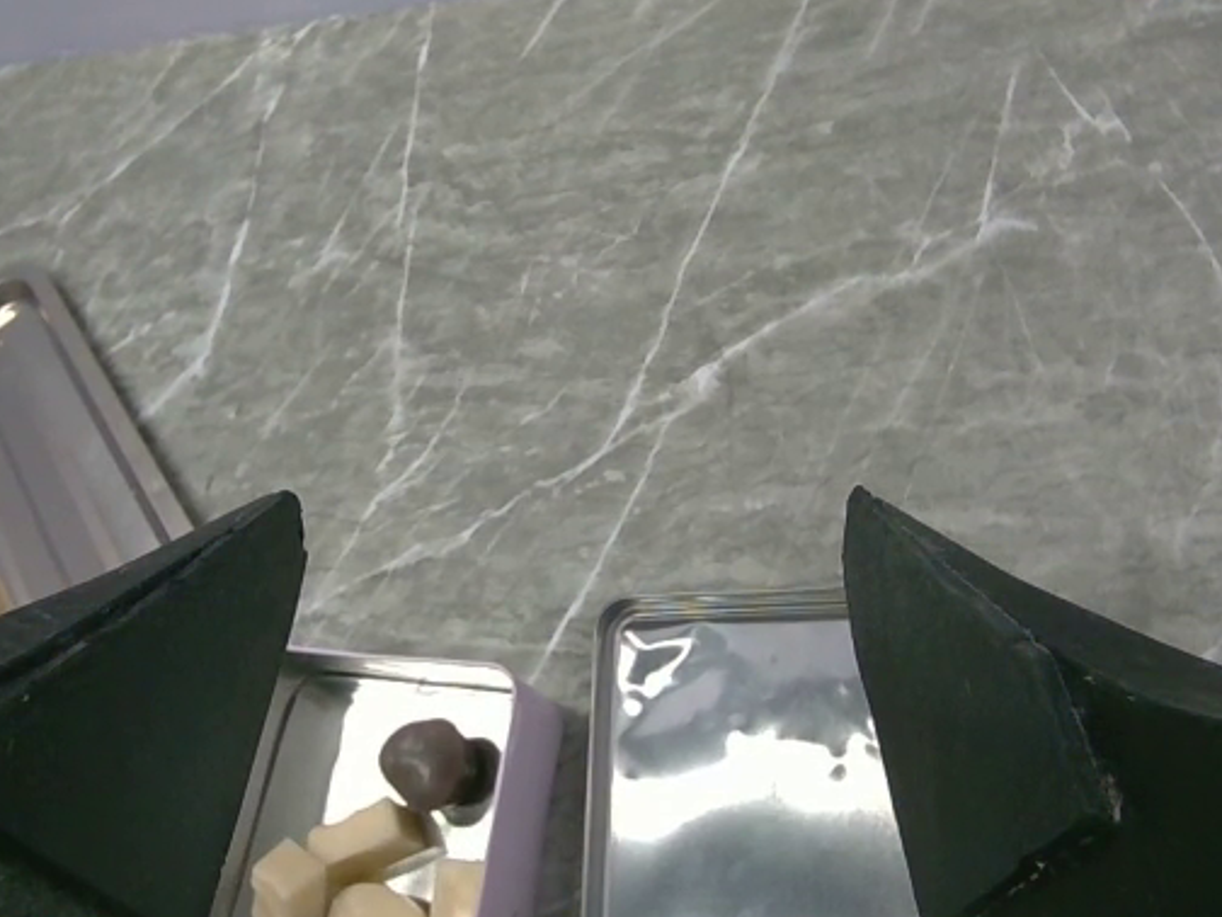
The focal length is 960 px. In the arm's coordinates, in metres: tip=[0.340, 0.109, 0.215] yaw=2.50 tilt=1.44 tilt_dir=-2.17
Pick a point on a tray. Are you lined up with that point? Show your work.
Tray: pixel (745, 859)
Where the gripper would land if lowered straight down: (771, 769)
Offset right in the picture ≈ -0.011 m
Offset up in the picture ≈ -0.027 m
Picture right, in the arm's axes = (cos(yaw), sin(yaw)) = (cos(2.50), sin(2.50)) = (-0.801, 0.598)
Picture up, in the arm's axes = (-sin(yaw), cos(yaw)) = (-0.598, -0.801)
Move = offset right × picture right + offset up × picture up = -0.011 × (-0.801, 0.598) + (-0.027) × (-0.598, -0.801) = (0.025, 0.015) m
Target = tip + move = (0.340, 0.109) + (0.025, 0.015) = (0.365, 0.124) m
Length of the move = √(0.025² + 0.015²) = 0.029 m
Lined up (within 0.02 m)? 0.029 ≥ 0.02, so no
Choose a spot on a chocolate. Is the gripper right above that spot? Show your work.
Chocolate: pixel (432, 767)
Where the gripper would land if lowered straight down: (771, 769)
Offset right in the picture ≈ -0.111 m
Offset up in the picture ≈ 0.001 m
Picture right, in the arm's axes = (cos(yaw), sin(yaw)) = (cos(2.50), sin(2.50)) = (-0.801, 0.598)
Picture up, in the arm's axes = (-sin(yaw), cos(yaw)) = (-0.598, -0.801)
Move = offset right × picture right + offset up × picture up = -0.111 × (-0.801, 0.598) + 0.001 × (-0.598, -0.801) = (0.088, -0.067) m
Target = tip + move = (0.340, 0.109) + (0.088, -0.067) = (0.428, 0.042) m
Length of the move = √(0.088² + (-0.067)²) = 0.111 m
Lined up (within 0.02 m)? 0.111 ≥ 0.02, so no
